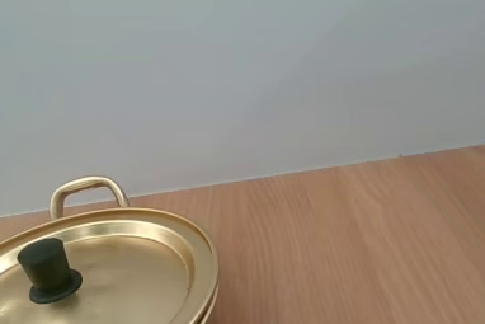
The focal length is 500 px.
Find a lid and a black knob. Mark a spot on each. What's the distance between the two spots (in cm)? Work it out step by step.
Lid: pixel (34, 323), depth ~ 24.1 cm
Black knob: pixel (43, 259), depth ~ 24.5 cm
Difference in the image plane ~ 3.1 cm
Depth difference = 24.5 - 24.1 = 0.4 cm
Distance = sqrt(difference in the image plane**2 + depth difference**2) = sqrt(3.1**2 + 0.4**2) = 3.1 cm
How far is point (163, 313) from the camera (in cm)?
23.7
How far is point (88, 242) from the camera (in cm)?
31.0
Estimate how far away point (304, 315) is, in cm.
32.2
